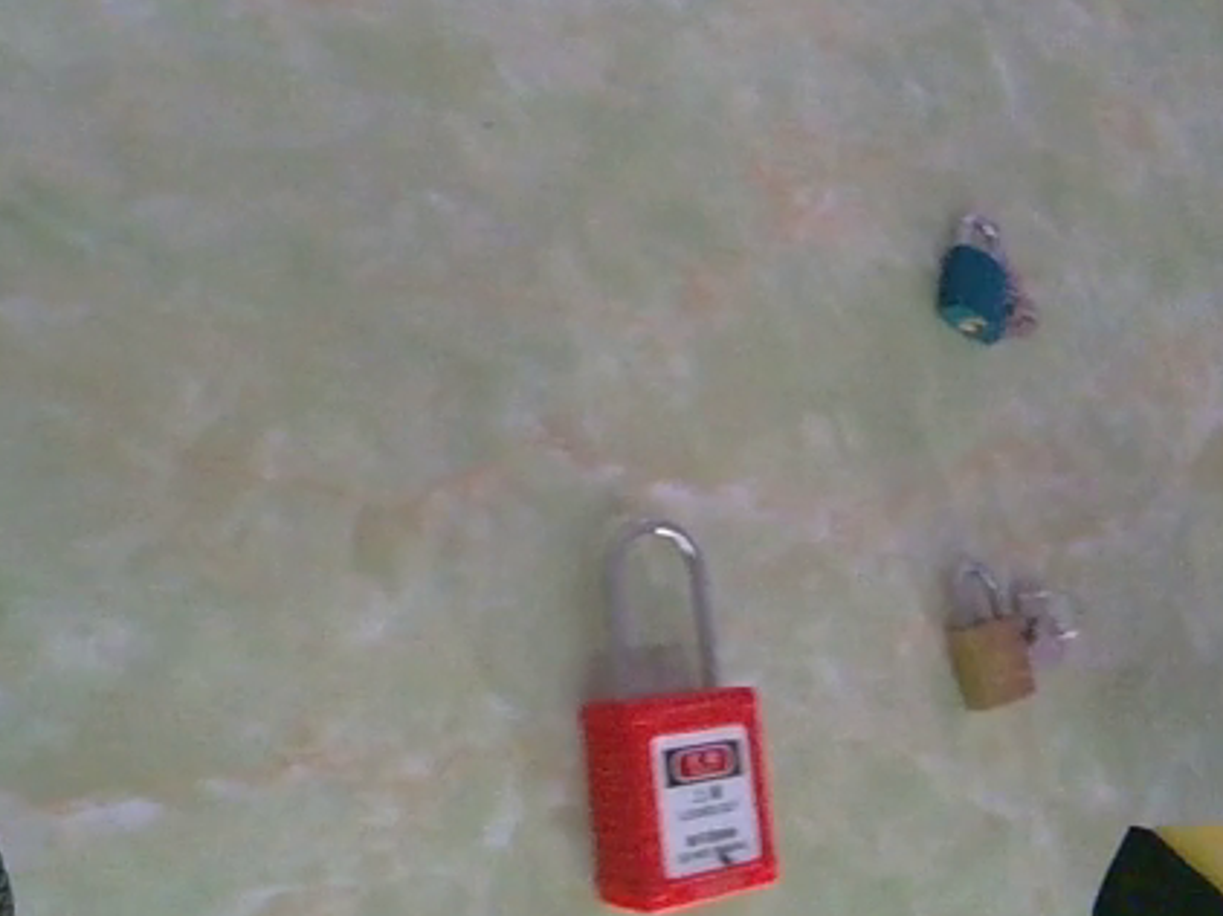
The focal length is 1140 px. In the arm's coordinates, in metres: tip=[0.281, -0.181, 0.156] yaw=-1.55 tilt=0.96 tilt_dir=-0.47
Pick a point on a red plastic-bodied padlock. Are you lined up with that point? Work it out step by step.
Red plastic-bodied padlock: at (673, 758)
Where the gripper would land if lowered straight down: (131, 797)
Error right in the image ≈ 0.111 m
Error up in the image ≈ 0.010 m
Image right, in the arm's axes = (cos(yaw), sin(yaw)) = (cos(-1.55), sin(-1.55)) = (0.021, -1.000)
Image up, in the arm's axes = (-sin(yaw), cos(yaw)) = (1.000, 0.021)
Move = error right * image right + error up * image up = 0.111 * (0.021, -1.000) + 0.010 * (1.000, 0.021) = (0.012, -0.111) m
New position = tip + move = (0.281, -0.181) + (0.012, -0.111) = (0.293, -0.292) m
Distance to move = sqrt(0.012^2 + (-0.111)^2) = 0.112 m
Lined up (within 0.02 m)? 0.112 >= 0.02, so no
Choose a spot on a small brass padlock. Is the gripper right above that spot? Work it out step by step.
Small brass padlock: at (989, 650)
Where the gripper would land if lowered straight down: (131, 797)
Error right in the image ≈ 0.239 m
Error up in the image ≈ 0.044 m
Image right, in the arm's axes = (cos(yaw), sin(yaw)) = (cos(-1.55), sin(-1.55)) = (0.021, -1.000)
Image up, in the arm's axes = (-sin(yaw), cos(yaw)) = (1.000, 0.021)
Move = error right * image right + error up * image up = 0.239 * (0.021, -1.000) + 0.044 * (1.000, 0.021) = (0.049, -0.238) m
New position = tip + move = (0.281, -0.181) + (0.049, -0.238) = (0.330, -0.419) m
Distance to move = sqrt(0.049^2 + (-0.238)^2) = 0.243 m
Lined up (within 0.02 m)? 0.243 >= 0.02, so no
